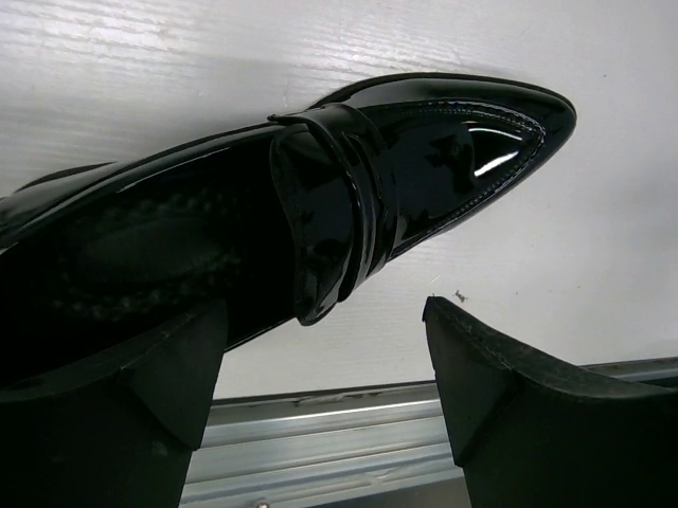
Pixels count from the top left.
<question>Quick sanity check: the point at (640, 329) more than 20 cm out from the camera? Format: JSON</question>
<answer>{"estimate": true}</answer>
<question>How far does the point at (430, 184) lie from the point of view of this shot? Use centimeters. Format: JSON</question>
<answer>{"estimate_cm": 19.8}</answer>
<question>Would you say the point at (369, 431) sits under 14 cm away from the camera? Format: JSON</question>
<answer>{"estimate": false}</answer>
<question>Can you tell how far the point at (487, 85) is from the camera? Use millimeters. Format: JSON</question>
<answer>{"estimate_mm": 224}</answer>
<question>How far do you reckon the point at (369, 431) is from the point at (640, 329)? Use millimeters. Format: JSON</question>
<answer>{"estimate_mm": 282}</answer>
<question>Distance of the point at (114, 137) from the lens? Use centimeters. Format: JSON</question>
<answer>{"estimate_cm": 20.0}</answer>
